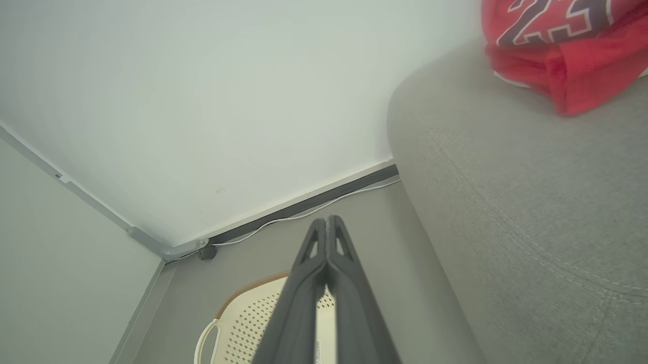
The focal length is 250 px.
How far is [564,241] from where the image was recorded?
0.560ft

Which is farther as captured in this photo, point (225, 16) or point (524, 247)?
point (225, 16)

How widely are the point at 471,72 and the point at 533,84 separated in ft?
0.421

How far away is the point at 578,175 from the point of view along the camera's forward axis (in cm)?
18.5

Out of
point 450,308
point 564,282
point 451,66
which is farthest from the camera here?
point 450,308

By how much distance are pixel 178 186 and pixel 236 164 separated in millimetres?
235

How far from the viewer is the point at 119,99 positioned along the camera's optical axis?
66.5 cm

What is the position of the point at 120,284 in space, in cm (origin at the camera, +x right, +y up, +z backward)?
(-69.6, -28.8, -84.4)

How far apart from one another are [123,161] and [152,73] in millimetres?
326

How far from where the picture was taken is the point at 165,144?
760 millimetres

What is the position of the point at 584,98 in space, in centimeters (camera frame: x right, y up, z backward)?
(23.2, 9.1, -20.6)

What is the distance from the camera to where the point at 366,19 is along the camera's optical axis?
0.577m

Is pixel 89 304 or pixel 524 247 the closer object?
pixel 524 247

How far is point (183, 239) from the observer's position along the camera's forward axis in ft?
3.423

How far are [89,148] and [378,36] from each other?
90.1 cm

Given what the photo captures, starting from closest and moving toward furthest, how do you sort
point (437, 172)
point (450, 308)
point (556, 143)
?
1. point (556, 143)
2. point (437, 172)
3. point (450, 308)

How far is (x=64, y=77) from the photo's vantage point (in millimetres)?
615

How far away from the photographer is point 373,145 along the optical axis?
0.807 m

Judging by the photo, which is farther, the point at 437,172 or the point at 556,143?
the point at 437,172

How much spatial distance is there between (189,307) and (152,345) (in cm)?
16.0

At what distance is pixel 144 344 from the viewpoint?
0.830m

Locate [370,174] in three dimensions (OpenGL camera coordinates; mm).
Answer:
(167, 96, -864)

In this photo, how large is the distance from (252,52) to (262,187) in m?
0.428
